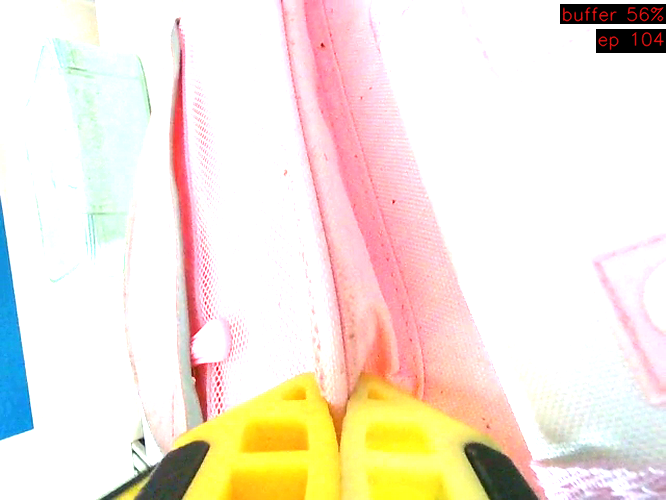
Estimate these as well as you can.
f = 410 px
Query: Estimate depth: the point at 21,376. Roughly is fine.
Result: 57 cm.
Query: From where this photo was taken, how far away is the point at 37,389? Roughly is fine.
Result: 58 cm.
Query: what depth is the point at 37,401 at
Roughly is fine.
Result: 58 cm.
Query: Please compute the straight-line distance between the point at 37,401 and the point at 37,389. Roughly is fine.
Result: 2 cm.
